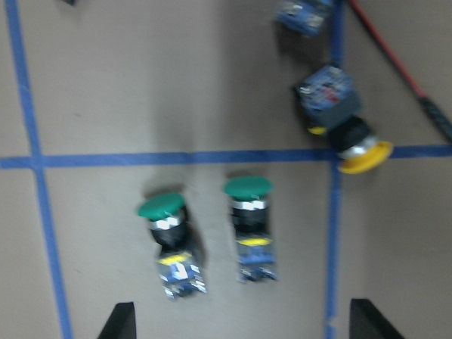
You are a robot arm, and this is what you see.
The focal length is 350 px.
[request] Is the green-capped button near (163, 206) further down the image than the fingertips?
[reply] no
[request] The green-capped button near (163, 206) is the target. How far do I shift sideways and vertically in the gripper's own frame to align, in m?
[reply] left by 0.050 meters; up by 0.028 meters
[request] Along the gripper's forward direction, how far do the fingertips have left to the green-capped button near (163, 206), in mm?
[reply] 106 millimeters
